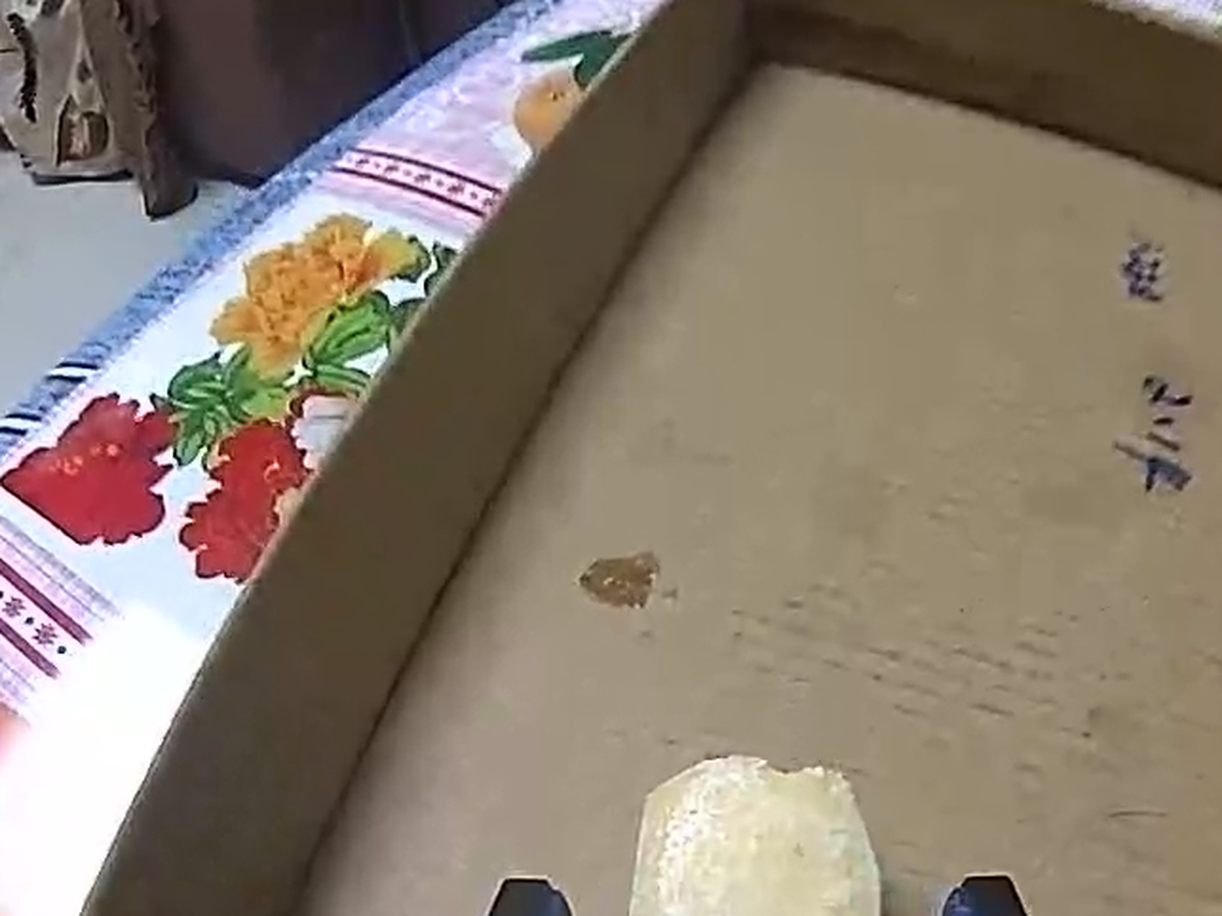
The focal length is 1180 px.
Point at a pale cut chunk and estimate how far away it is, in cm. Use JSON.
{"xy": [753, 867], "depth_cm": 12.6}
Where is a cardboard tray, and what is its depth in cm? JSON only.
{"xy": [996, 394], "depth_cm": 20.3}
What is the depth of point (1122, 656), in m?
0.176
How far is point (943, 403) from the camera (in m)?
0.201
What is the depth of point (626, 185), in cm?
21.0
